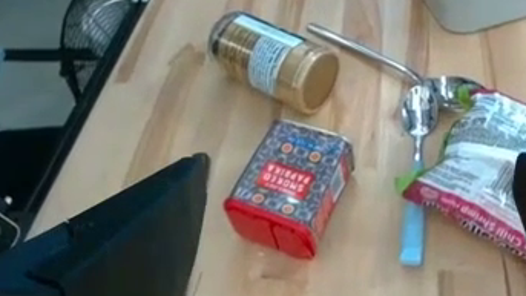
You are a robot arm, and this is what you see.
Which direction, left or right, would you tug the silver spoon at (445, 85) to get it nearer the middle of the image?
Left.

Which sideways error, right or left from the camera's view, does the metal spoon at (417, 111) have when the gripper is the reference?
Right.

